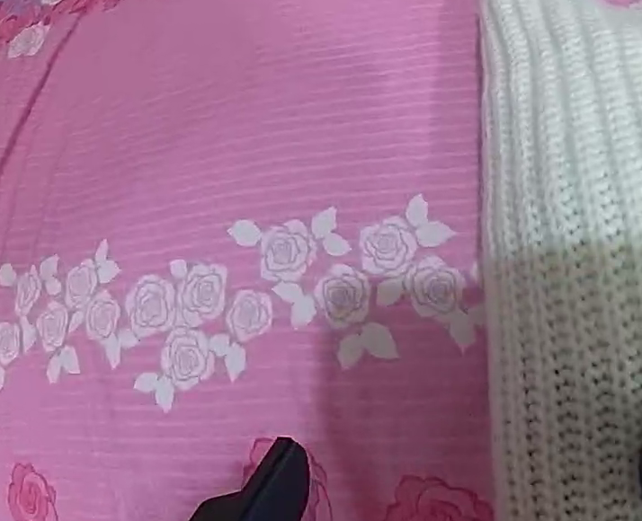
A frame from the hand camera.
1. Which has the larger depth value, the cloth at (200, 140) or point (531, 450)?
The cloth at (200, 140)
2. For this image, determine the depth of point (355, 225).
212 millimeters
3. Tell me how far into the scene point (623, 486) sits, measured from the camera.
114 millimeters
